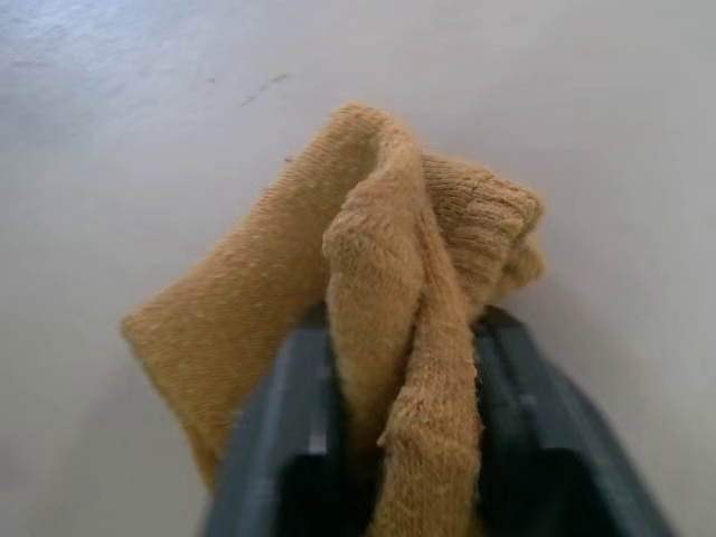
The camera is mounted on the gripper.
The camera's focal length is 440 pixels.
Compute the norm of the vector from the point at x=285, y=185 to the point at x=352, y=496. In cm, please.
Approximately 7 cm
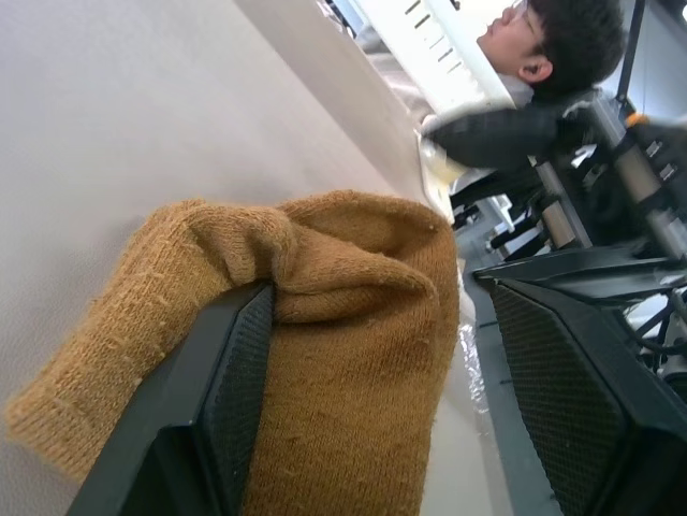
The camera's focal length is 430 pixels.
Compute the norm of the vector from the point at x=301, y=455 to the point at x=144, y=113. In cm, please.
Approximately 11 cm
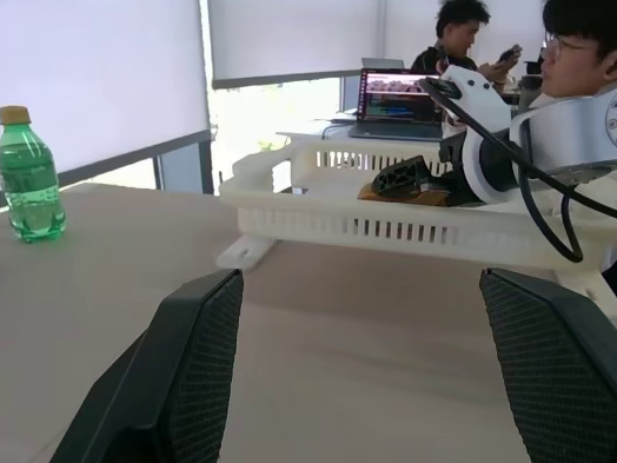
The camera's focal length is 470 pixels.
Compute the norm of the vector from the point at x=234, y=202 to the point at x=342, y=158. In cm, please.
Approximately 26 cm
